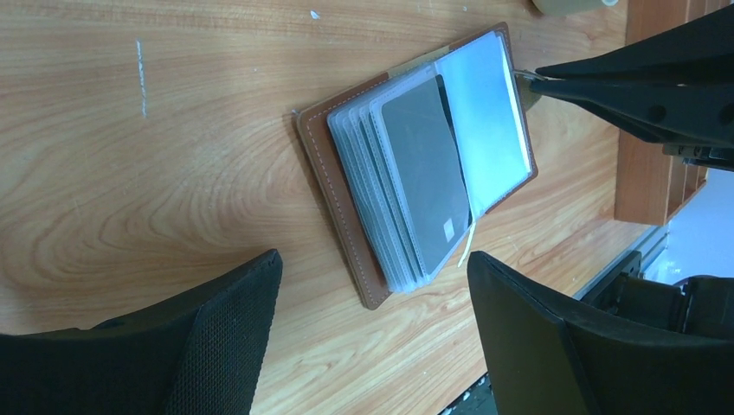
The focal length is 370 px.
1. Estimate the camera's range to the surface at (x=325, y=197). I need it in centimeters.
16.5
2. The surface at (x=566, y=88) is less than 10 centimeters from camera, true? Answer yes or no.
No
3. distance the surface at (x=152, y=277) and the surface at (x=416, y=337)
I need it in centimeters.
15.0
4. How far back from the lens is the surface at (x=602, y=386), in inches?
2.4
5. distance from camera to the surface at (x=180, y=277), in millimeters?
129
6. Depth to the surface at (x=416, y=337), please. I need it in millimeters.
222
